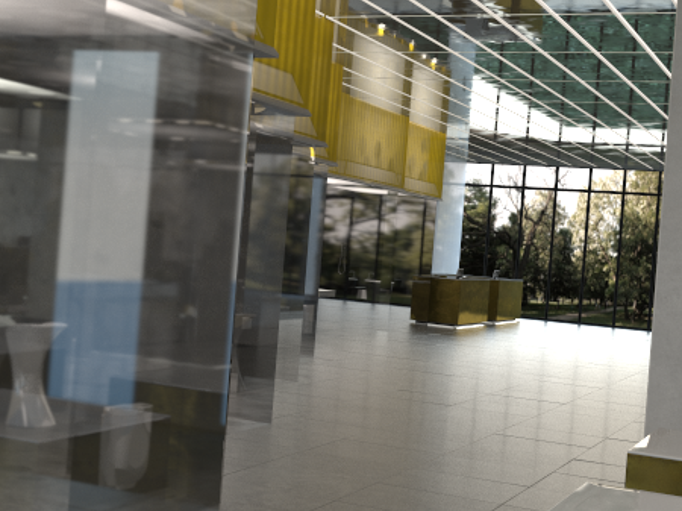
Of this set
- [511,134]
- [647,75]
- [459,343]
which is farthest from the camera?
[511,134]

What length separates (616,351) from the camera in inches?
1456

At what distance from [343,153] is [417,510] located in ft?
66.4

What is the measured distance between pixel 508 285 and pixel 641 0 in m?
29.4

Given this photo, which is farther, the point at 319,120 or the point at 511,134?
the point at 511,134

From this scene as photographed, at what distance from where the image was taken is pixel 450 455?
1524cm

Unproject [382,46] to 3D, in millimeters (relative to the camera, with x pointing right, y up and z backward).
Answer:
(721, 3761, -23676)

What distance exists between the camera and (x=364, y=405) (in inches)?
751

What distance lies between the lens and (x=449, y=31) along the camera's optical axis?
2166cm

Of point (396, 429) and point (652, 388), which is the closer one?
point (652, 388)

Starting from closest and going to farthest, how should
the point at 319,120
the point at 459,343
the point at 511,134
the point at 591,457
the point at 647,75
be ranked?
the point at 591,457 < the point at 319,120 < the point at 647,75 < the point at 459,343 < the point at 511,134

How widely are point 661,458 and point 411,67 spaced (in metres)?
18.4

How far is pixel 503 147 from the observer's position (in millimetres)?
44391

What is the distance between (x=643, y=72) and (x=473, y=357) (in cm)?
800

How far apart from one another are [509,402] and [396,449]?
21.3 feet

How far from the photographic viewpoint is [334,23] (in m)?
21.4

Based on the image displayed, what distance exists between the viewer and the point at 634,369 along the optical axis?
102 feet

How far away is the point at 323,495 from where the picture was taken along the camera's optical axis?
474 inches

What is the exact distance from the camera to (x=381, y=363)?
1038 inches

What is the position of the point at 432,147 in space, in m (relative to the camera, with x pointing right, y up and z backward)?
(2.65, 3.22, -39.63)

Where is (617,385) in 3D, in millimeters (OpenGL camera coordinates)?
(5180, -2492, -26285)

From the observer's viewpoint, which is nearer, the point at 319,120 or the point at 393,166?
the point at 319,120

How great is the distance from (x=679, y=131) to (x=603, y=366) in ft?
65.9
